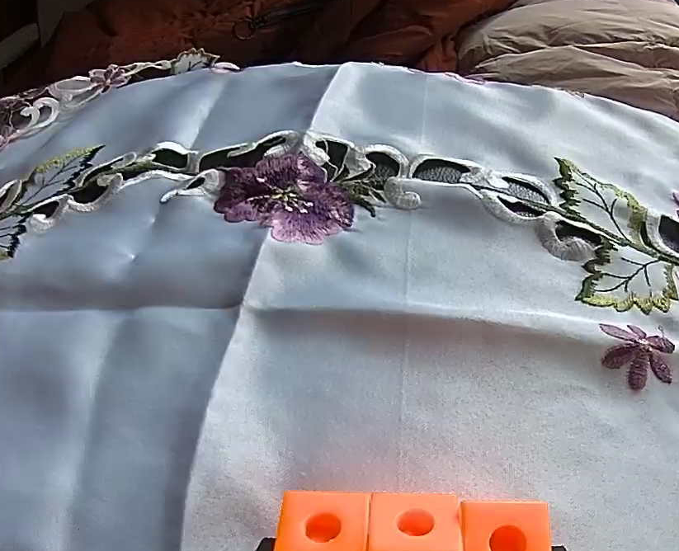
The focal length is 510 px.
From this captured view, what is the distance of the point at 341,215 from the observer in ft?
0.647

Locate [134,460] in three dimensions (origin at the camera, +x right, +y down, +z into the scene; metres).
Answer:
(-0.059, 0.048, 0.127)

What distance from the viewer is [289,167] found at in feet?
0.721

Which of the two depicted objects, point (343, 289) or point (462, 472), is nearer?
point (462, 472)

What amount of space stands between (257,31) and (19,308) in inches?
16.76

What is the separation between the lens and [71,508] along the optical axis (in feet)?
0.383

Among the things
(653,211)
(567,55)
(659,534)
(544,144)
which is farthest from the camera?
(567,55)

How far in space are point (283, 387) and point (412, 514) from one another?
58mm

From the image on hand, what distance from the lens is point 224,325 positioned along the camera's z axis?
0.160 meters

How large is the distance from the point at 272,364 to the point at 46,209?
0.154 m

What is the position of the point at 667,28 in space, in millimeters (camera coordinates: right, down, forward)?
(298, -274, 386)

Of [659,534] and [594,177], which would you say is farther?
[594,177]

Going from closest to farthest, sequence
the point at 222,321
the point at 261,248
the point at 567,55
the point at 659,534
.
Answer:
the point at 659,534
the point at 222,321
the point at 261,248
the point at 567,55

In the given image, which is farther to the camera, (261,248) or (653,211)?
(653,211)

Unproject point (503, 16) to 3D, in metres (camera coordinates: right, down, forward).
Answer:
(0.158, -0.293, 0.480)

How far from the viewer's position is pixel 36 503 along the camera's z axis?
118mm

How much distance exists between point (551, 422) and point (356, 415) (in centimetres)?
5.7

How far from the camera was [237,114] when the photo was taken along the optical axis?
0.867 ft

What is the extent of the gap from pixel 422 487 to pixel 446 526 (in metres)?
0.028

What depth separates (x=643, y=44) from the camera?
0.378 meters

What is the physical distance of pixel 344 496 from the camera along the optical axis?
0.104 meters

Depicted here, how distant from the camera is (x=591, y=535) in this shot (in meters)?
0.108

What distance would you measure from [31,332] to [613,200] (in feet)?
0.810
